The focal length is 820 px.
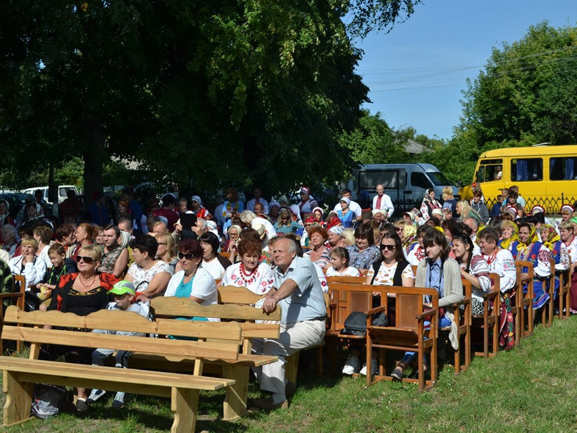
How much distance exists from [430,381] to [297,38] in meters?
11.7

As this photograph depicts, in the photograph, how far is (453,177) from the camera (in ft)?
170

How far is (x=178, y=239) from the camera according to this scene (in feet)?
42.4

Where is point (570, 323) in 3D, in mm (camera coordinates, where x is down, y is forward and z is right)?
(1444, 11005, 3799)

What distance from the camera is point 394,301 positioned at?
8414mm

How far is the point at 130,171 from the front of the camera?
2100cm

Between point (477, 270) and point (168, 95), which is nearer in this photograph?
point (477, 270)

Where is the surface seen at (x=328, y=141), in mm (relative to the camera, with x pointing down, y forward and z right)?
(-2083, 22821, 1113)

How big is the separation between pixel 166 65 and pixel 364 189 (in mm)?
13818

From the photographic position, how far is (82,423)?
22.5ft

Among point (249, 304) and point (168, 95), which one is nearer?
point (249, 304)

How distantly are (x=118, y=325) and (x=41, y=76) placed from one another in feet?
44.8

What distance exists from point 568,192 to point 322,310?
23.9 meters

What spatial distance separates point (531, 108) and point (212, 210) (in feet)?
118

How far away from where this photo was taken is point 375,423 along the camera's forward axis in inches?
260

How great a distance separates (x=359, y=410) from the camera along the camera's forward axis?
23.0ft

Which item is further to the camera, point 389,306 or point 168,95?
point 168,95

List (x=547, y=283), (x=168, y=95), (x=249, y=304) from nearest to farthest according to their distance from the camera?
(x=249, y=304) → (x=547, y=283) → (x=168, y=95)

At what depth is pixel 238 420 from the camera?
687cm

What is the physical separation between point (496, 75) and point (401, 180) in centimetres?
2465

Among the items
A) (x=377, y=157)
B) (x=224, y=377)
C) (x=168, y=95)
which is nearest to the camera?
(x=224, y=377)

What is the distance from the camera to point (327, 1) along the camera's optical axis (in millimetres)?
19541

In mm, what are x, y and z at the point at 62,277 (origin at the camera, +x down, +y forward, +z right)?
(600, 8047, -2215)
